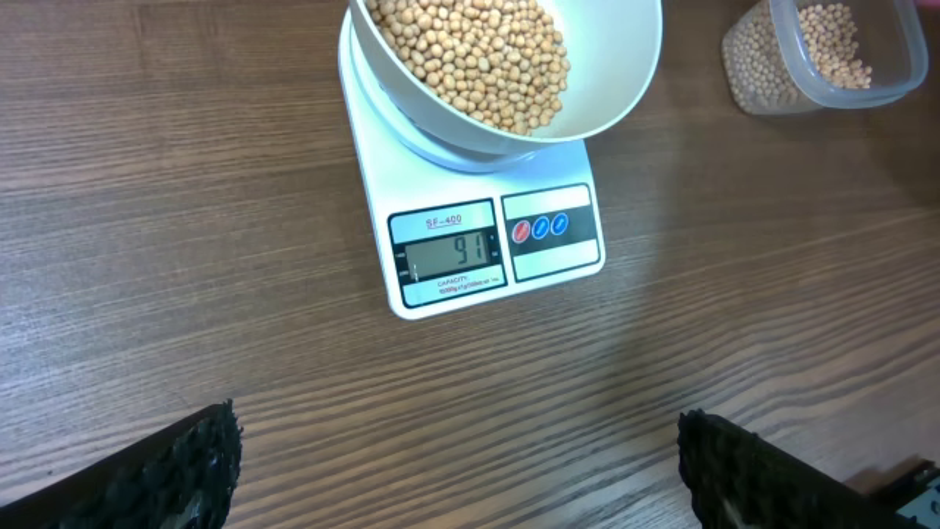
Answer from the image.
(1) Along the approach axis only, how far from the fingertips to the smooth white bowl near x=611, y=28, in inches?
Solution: 9.4 in.
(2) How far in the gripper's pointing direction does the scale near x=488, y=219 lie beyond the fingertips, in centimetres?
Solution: 20.5 cm.
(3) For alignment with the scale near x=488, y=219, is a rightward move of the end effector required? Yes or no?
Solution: Yes.
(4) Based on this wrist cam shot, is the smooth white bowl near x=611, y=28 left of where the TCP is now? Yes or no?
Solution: No.
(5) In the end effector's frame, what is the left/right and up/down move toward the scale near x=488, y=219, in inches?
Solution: Right by 0.4 in / down by 1.2 in.
